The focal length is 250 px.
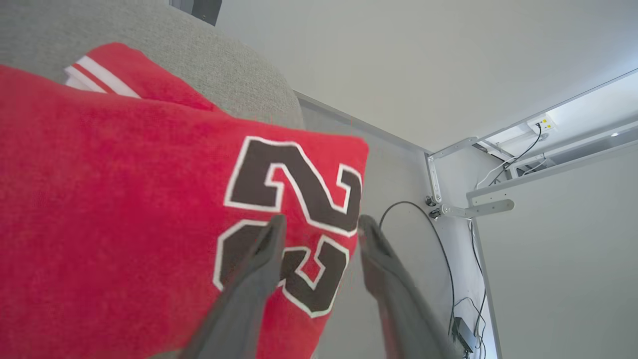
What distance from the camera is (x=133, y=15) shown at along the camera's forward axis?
210 millimetres
